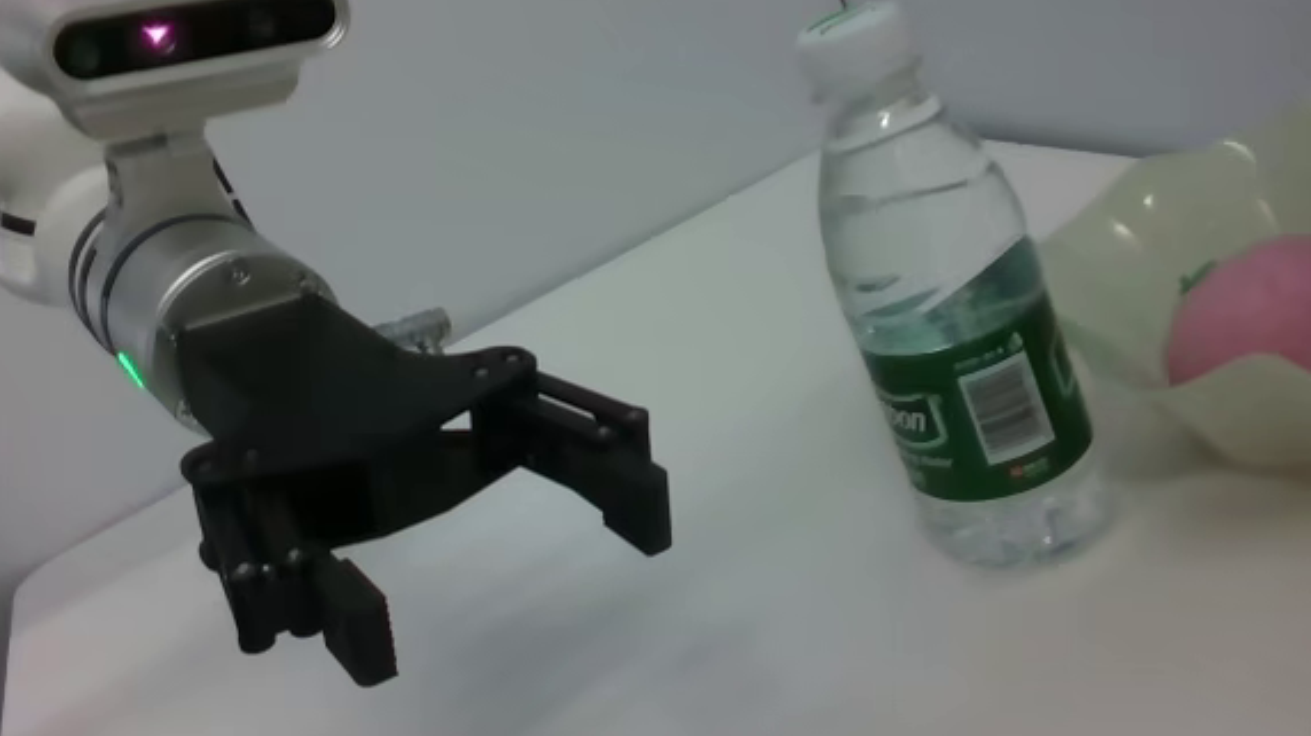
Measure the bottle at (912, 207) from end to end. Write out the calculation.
Physical size ≈ 17.9 cm
Edge pixels: (844, 15), (1039, 561)
Size in pixels = √((1039 − 844)² + (561 − 15)²) = 580 px
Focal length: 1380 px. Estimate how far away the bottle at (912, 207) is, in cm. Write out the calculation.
Depth = focal length × physical size ÷ size in pixels = 1380 × 17.9 ÷ 580 = 42.6 cm
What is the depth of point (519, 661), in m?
0.51
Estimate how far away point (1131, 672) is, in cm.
37.8
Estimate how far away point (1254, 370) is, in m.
0.37
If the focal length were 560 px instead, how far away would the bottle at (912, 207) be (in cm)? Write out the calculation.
Depth = focal length × physical size ÷ size in pixels = 560 × 17.9 ÷ 580 = 17.3 cm
